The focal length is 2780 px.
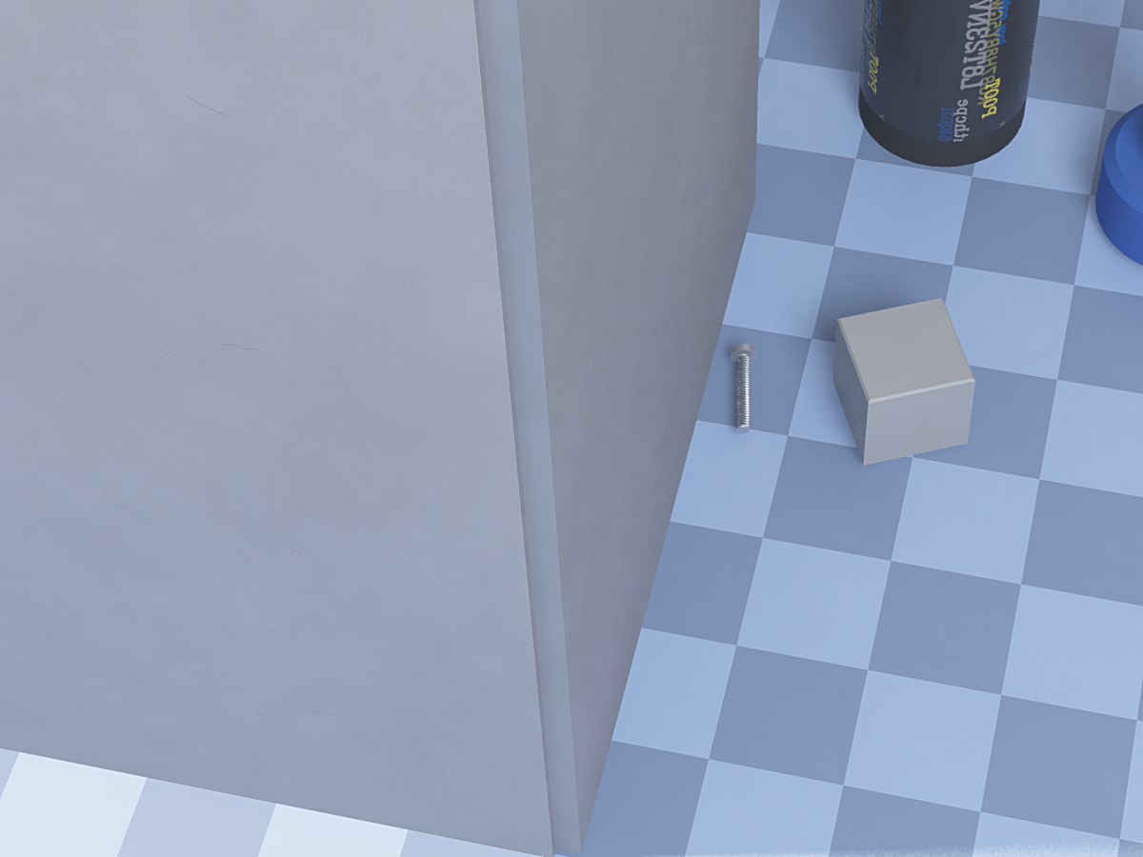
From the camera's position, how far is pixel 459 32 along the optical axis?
60.7 cm

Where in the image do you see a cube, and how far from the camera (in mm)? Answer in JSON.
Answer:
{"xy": [903, 381], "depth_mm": 979}

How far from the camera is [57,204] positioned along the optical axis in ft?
2.273

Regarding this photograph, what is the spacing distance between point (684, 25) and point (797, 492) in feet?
0.738

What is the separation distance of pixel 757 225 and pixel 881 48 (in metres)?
0.082

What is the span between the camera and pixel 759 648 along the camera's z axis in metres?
0.962

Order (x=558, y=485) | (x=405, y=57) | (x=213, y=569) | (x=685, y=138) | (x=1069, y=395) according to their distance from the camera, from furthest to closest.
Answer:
(x=1069, y=395) → (x=685, y=138) → (x=213, y=569) → (x=558, y=485) → (x=405, y=57)

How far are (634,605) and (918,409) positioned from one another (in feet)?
0.422

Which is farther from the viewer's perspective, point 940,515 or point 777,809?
point 940,515

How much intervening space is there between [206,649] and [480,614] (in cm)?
10.4

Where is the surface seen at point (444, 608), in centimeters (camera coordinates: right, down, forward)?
(-3.7, 5.2, 80.5)

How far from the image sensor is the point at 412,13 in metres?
0.606

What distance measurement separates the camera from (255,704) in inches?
34.65

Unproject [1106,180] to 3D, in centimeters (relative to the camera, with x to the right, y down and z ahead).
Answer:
(20.1, -9.3, 104.5)

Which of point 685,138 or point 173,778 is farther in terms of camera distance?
point 173,778

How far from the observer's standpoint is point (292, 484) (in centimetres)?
77.1

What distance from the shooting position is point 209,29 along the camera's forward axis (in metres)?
0.626

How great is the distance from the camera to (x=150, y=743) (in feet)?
3.018
